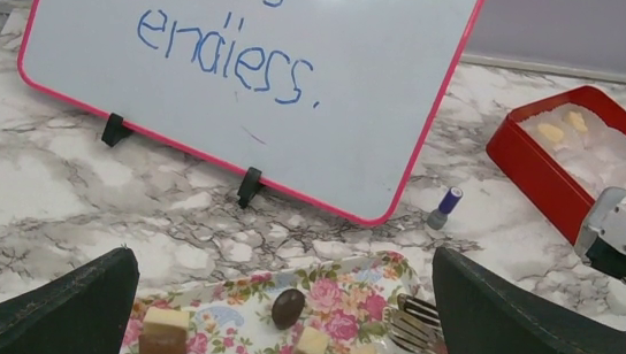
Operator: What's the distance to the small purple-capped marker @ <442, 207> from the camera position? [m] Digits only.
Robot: 0.514
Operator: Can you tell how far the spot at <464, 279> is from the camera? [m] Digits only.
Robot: 0.121
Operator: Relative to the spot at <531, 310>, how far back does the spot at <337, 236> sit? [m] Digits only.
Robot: 0.409
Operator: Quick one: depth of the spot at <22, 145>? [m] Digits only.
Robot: 0.494
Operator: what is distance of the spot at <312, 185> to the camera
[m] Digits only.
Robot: 0.486
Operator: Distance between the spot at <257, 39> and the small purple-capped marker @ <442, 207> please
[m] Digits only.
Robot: 0.250
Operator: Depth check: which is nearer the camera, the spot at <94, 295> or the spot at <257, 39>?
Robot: spot at <94, 295>
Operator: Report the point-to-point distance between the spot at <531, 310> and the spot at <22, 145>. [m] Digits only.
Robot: 0.524
